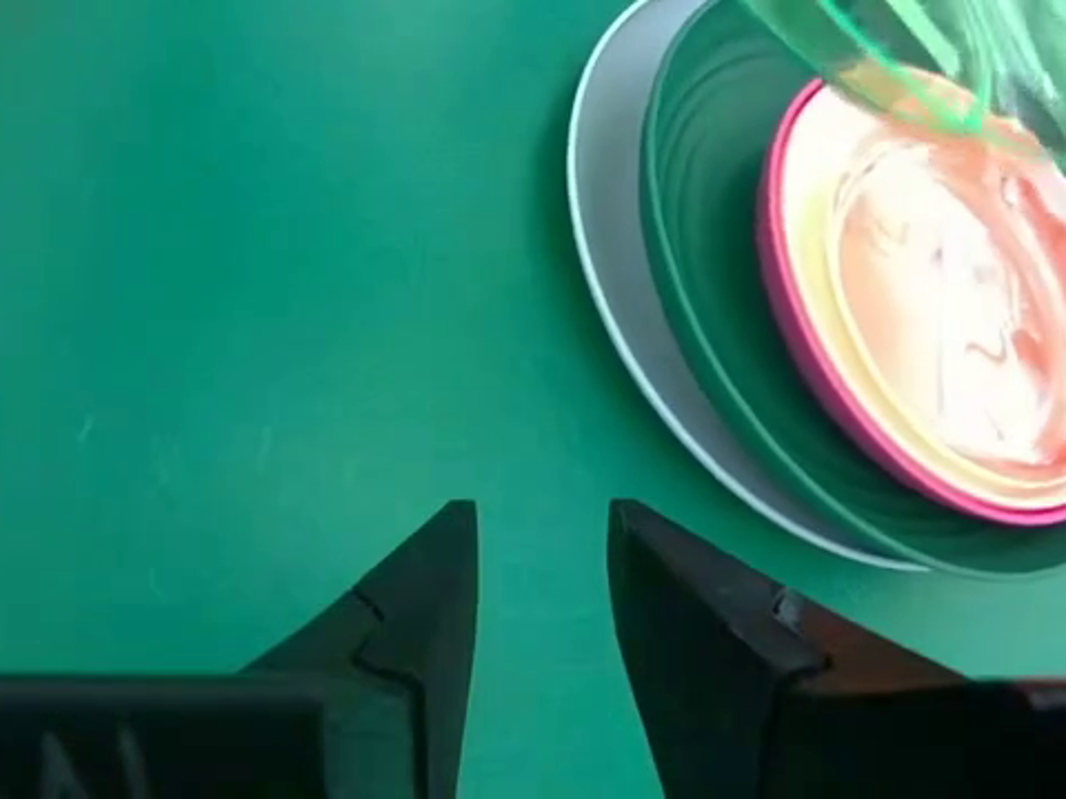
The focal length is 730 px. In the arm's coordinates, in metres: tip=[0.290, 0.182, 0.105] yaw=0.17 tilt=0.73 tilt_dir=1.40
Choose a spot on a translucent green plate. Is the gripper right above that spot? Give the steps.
Translucent green plate: pixel (729, 81)
Spot straight below the gripper: (396, 582)
Offset right in the image ≈ 0.128 m
Offset up in the image ≈ 0.201 m
Image right, in the arm's axes = (cos(yaw), sin(yaw)) = (cos(0.17), sin(0.17)) = (0.986, 0.169)
Image up, in the arm's axes = (-sin(yaw), cos(yaw)) = (-0.169, 0.986)
Move = offset right × image right + offset up × image up = 0.128 × (0.986, 0.169) + 0.201 × (-0.169, 0.986) = (0.092, 0.220) m
Target = tip + move = (0.290, 0.182) + (0.092, 0.220) = (0.382, 0.402) m
Length of the move = √(0.092² + 0.220²) = 0.238 m
Lined up (within 0.02 m)? 0.238 ≥ 0.02, so no
